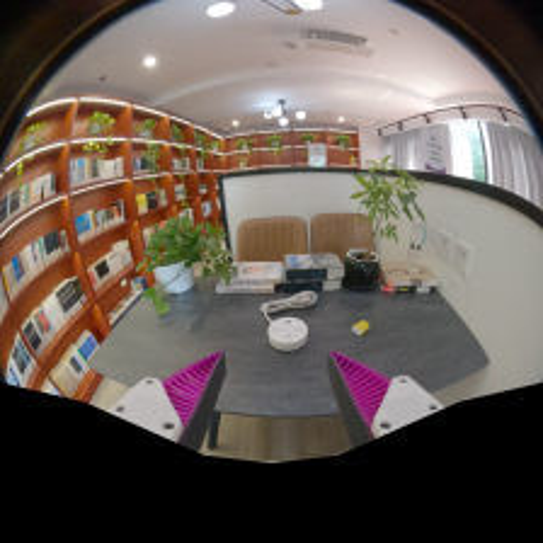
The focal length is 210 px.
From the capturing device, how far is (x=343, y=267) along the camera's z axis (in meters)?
0.699

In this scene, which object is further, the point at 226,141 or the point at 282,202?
the point at 226,141

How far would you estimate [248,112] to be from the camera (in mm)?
2836

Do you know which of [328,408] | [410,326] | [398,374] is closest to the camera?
[328,408]

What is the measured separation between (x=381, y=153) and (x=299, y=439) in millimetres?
5350

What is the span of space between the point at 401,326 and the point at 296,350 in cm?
31.5

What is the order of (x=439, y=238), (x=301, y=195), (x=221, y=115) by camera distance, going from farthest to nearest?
(x=221, y=115)
(x=301, y=195)
(x=439, y=238)

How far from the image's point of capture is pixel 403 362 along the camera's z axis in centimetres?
40.0

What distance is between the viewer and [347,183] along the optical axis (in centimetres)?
158.2

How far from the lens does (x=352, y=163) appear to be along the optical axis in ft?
14.195

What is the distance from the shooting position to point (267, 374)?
434 mm

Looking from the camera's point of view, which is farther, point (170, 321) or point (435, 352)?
point (170, 321)

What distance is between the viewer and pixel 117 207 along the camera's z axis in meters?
1.621

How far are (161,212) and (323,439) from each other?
10.008 feet

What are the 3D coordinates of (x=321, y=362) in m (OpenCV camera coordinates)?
(0.114, 0.212, 0.452)

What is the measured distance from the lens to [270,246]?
4.074 ft

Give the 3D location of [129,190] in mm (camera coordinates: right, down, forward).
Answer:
(-1426, -807, 1649)

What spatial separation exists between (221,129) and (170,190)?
268.6 cm

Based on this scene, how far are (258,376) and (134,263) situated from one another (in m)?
2.135

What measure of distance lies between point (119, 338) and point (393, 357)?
806 mm

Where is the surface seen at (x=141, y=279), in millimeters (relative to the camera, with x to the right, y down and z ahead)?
(-1441, 101, 2029)

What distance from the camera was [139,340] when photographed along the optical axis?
0.535 m

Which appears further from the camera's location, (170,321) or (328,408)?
(170,321)
